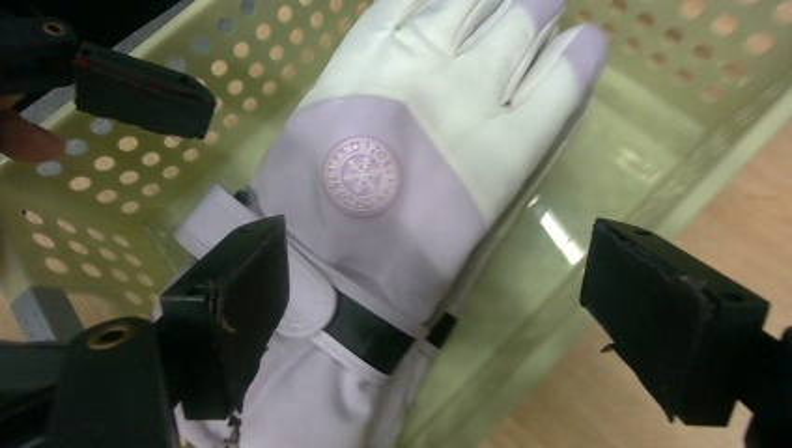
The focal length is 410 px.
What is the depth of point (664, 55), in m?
0.200
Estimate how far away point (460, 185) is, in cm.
15.4
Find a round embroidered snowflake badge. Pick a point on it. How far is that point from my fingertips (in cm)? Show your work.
Where the fingertips would meet: pixel (427, 247), depth ≈ 11.2 cm
Round embroidered snowflake badge: pixel (361, 167), depth ≈ 15.4 cm
Ahead = object depth − fingertip depth = 15.4 − 11.2 = 4.2 cm
Right of the fingertips ≈ -2.2 cm
Down from the fingertips ≈ -2.8 cm
Straight-line distance = √(ahead² + right² + down²) = √(4.2² + (-2.2)² + (-2.8)²) = 5.5 cm
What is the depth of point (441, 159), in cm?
15.8
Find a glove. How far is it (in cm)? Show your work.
Location: (430, 118)
Opposite edges: (273, 147), (465, 259)
Apparent span = √((465 − 273)² + (259 − 147)²) = 222 px
Actual span ≈ 9.1 cm
Depth = focal length × actual span ÷ apparent span = 410 × 9.1 ÷ 222 = 16.8 cm
